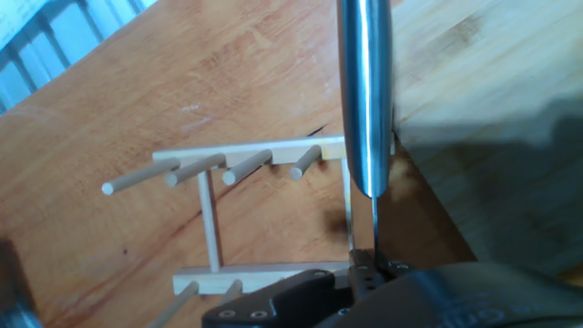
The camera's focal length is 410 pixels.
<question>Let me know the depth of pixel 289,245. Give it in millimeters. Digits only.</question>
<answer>381</answer>
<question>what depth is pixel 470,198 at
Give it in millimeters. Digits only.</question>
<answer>328</answer>
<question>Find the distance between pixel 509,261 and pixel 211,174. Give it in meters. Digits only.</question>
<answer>0.264</answer>
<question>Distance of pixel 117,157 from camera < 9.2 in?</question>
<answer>no</answer>
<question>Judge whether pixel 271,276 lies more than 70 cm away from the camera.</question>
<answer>no</answer>
